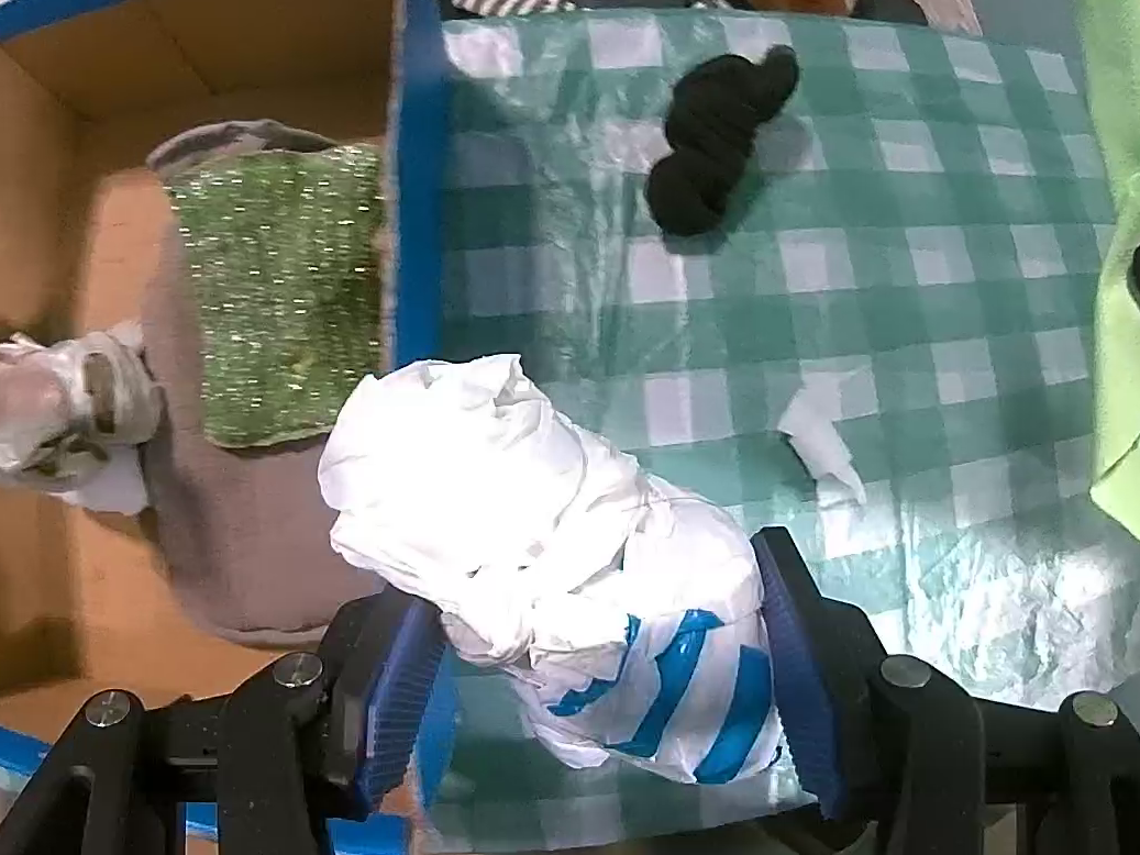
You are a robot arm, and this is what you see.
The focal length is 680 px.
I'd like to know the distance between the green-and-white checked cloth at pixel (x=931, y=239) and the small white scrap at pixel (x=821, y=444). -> Approx. 0.126 meters
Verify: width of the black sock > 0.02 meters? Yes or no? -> Yes
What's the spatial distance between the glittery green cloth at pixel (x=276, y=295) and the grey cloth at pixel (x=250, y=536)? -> Approx. 0.094 meters
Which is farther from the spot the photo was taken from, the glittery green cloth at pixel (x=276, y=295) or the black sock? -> The black sock
